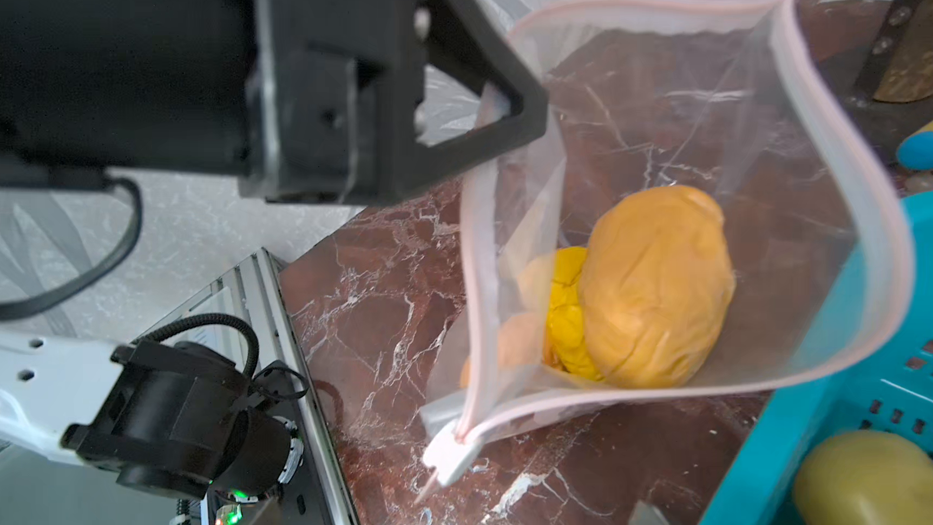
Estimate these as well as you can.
**Would cropping away the left half of this picture keep the part of the basket at (x=855, y=396) in view?**
Yes

**In a selfie-style mirrored version of this photo, is the lumpy orange oval potato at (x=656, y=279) on the left side?**
Yes

**With the camera's leftward direction counted as positive, is the sideways correction the gripper needs to line up with the lumpy orange oval potato negative or positive?**
Negative

